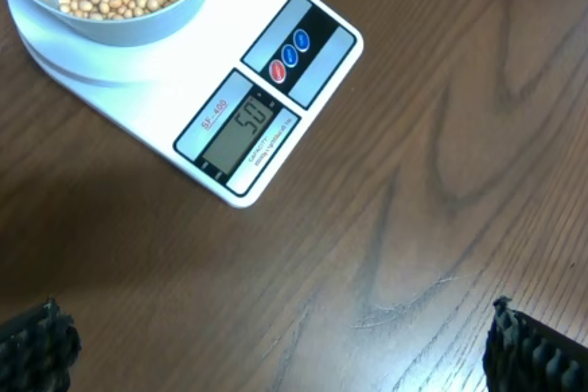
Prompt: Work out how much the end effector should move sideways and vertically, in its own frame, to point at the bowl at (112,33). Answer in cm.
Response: Shift 9.2 cm left and 4.1 cm up.

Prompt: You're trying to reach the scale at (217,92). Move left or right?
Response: From what I can see, left.

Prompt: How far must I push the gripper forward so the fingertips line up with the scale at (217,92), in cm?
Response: The scale at (217,92): 20.6 cm.

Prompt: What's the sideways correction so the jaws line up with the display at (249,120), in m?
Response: Something like 0.023 m left.

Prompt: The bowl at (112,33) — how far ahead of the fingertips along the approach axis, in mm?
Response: 171 mm from the fingertips.

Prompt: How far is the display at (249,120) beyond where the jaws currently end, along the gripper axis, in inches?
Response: 7.9 in along the approach axis.

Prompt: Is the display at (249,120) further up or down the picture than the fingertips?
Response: The display at (249,120) is further up in the picture.

